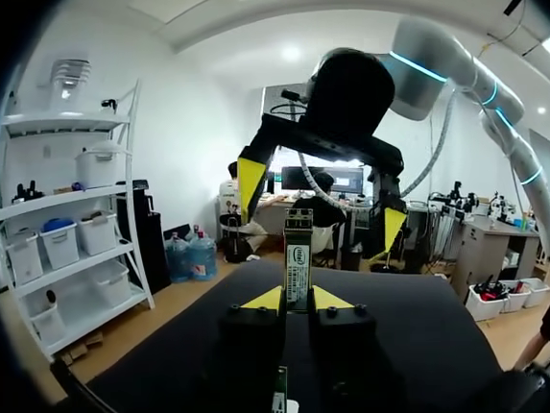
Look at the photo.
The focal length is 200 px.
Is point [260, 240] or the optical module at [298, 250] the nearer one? optical module at [298, 250]
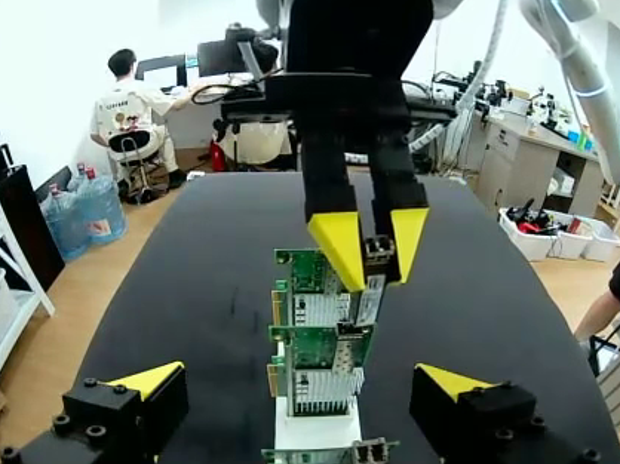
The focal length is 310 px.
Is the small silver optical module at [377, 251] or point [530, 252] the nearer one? small silver optical module at [377, 251]
